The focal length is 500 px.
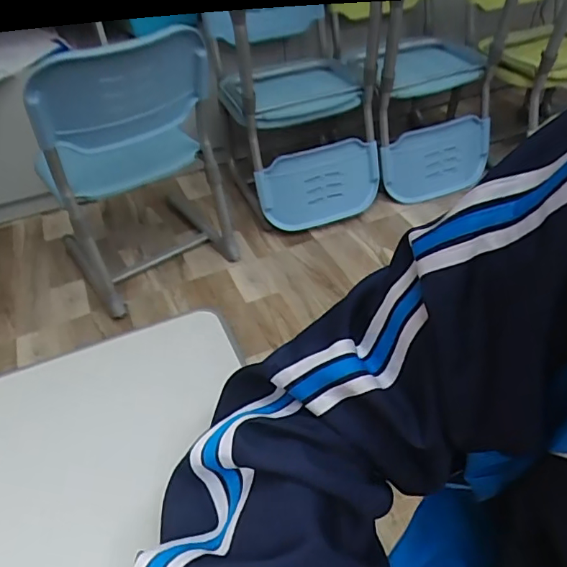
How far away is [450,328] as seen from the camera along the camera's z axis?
0.271 meters

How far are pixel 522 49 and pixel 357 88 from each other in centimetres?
59.7

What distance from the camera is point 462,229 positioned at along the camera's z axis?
0.258 meters

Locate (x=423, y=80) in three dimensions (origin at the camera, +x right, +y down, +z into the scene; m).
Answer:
(0.431, -0.626, 1.544)

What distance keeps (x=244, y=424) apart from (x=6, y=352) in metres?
1.253

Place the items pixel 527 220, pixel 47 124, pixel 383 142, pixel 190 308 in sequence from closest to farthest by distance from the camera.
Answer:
pixel 527 220, pixel 47 124, pixel 190 308, pixel 383 142

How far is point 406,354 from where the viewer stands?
29.5 centimetres

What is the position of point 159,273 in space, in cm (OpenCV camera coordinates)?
(-37.1, -2.9, 149.7)

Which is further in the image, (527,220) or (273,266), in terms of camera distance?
(273,266)

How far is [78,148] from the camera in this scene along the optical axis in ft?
3.685

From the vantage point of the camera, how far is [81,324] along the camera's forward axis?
1.370 meters

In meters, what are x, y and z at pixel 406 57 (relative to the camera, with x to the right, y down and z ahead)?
(0.349, -0.644, 1.428)

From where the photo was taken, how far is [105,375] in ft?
1.412

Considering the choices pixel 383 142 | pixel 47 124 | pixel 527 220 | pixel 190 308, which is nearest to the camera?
pixel 527 220

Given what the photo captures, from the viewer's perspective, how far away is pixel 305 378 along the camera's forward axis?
0.303m

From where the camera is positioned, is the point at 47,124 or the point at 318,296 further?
the point at 318,296

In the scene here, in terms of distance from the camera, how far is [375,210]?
5.468 ft

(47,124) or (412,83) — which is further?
(412,83)

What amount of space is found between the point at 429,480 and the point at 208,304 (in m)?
1.179

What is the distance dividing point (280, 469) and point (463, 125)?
1556 millimetres

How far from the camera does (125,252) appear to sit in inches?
62.51

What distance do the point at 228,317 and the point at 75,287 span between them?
18.41 inches

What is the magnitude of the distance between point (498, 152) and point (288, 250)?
96.1cm
